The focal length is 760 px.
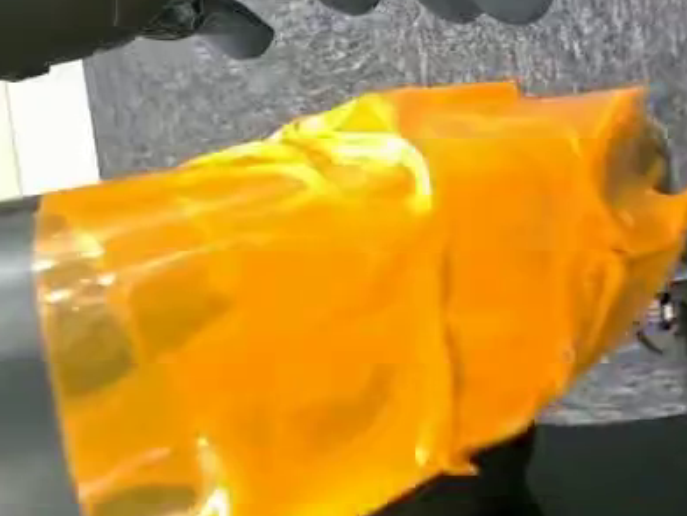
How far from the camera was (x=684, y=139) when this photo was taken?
50.0 centimetres

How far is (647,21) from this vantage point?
50.1cm

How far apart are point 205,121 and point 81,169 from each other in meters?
0.248

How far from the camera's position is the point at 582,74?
1.763 ft

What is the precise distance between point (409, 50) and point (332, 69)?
9.0 centimetres

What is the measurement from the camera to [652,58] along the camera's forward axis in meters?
0.503

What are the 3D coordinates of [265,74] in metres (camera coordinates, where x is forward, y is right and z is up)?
(0.754, -0.078, 0.184)

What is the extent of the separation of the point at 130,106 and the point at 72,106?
4.28 inches

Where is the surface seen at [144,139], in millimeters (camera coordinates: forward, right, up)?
(910, -240, 143)

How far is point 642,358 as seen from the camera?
540mm

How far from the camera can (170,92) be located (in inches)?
33.97

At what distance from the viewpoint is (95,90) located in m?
0.966

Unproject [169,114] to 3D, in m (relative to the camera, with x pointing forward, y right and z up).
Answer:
(0.870, -0.201, 0.166)

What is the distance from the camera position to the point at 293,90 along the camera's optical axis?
2.406 ft

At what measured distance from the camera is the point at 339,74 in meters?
0.691
